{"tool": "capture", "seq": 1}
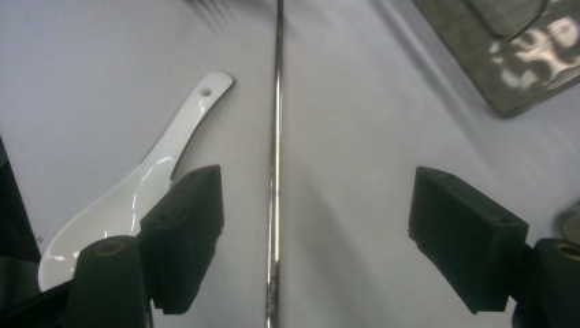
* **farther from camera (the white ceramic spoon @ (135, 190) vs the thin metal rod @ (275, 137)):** the thin metal rod
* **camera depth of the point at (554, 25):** 0.126 m
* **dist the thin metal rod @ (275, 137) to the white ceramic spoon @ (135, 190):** 0.076 m
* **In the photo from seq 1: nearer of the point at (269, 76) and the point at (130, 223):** the point at (130, 223)
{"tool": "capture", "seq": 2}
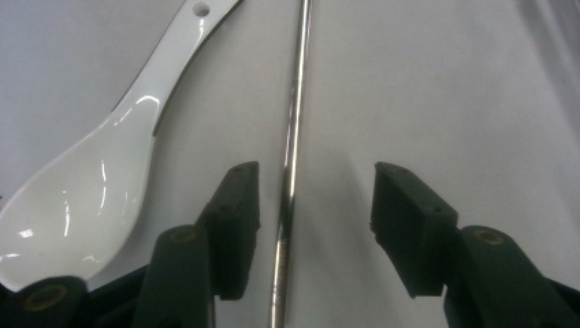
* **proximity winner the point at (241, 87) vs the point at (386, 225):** the point at (386, 225)
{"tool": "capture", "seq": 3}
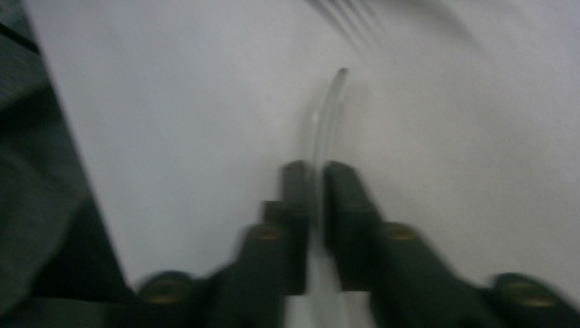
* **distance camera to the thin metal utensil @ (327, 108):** 0.127 m
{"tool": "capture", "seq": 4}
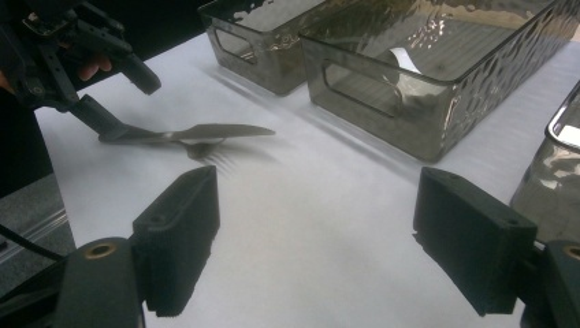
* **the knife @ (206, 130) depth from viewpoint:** 0.295 m
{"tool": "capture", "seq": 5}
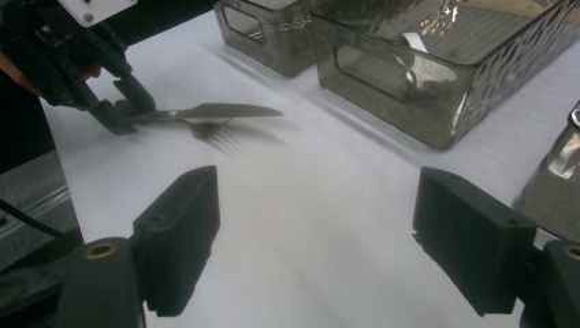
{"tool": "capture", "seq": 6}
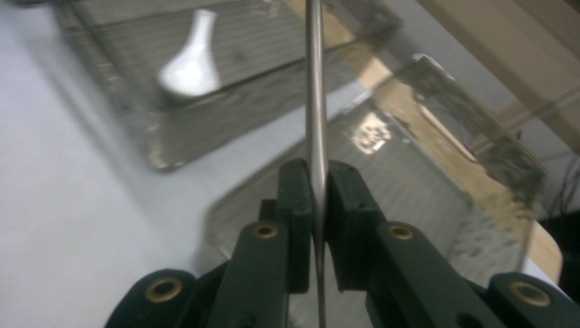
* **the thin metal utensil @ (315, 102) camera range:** 0.091 m
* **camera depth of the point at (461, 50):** 1.288 m
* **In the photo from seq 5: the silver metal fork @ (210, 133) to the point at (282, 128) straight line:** 0.073 m
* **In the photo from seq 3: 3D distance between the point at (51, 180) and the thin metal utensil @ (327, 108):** 0.185 m
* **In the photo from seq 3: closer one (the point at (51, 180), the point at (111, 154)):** the point at (111, 154)
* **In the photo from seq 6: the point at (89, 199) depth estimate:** 0.188 m
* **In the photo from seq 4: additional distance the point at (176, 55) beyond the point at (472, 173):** 0.255 m
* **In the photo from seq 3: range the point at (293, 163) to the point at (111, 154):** 0.084 m
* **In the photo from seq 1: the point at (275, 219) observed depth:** 0.156 m
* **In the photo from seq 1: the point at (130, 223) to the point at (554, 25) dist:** 0.207 m
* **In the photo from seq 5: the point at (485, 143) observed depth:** 0.233 m
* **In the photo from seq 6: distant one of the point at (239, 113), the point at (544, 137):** the point at (544, 137)
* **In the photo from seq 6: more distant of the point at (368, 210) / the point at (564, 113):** the point at (564, 113)
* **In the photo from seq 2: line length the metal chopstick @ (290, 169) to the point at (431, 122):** 0.062 m
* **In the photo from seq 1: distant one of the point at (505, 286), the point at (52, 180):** the point at (52, 180)
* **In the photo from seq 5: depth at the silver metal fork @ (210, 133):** 0.294 m
